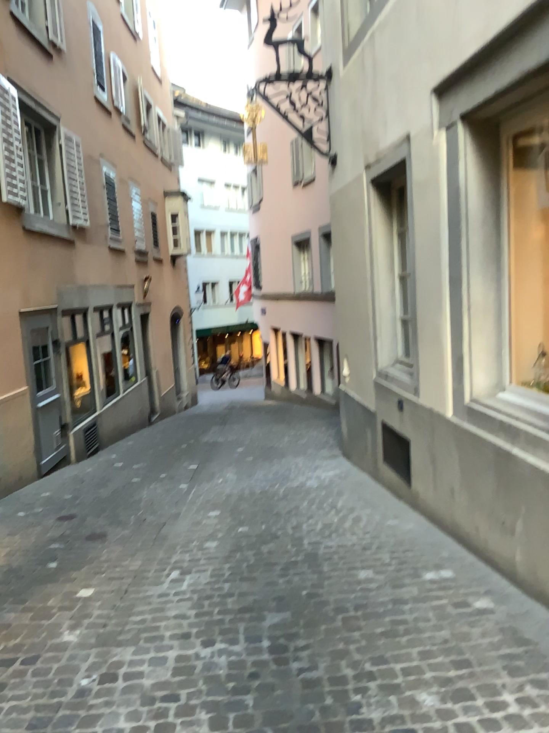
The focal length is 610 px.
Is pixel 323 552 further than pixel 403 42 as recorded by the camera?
No

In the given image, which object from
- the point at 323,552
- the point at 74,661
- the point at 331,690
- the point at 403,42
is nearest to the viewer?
the point at 331,690

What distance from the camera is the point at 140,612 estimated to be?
128 inches

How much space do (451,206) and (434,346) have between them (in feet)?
3.06

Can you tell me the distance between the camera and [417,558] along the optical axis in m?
3.73

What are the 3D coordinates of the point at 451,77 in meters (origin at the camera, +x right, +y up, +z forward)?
(1.02, 1.61, 3.48)

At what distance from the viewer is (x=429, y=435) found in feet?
14.5

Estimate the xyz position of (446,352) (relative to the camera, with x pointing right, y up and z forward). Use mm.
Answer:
(1109, 40, 3896)

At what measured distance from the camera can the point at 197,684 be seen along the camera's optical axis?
2.47 metres

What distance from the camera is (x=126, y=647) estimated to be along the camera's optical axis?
288 centimetres

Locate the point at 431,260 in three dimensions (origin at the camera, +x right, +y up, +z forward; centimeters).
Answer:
(104, 64, 399)

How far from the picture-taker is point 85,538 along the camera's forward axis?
4703mm

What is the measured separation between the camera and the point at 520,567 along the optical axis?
3.13 m

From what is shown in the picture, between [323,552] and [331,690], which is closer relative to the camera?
[331,690]

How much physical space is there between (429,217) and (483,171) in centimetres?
49

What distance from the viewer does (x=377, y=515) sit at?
4.68 m

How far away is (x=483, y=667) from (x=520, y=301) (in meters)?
2.11

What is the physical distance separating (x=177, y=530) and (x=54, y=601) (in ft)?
4.67

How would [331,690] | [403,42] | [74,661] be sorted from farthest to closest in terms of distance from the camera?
[403,42]
[74,661]
[331,690]

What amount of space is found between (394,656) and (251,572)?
131 centimetres

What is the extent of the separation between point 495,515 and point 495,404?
0.63 m

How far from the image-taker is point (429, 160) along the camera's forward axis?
395 centimetres
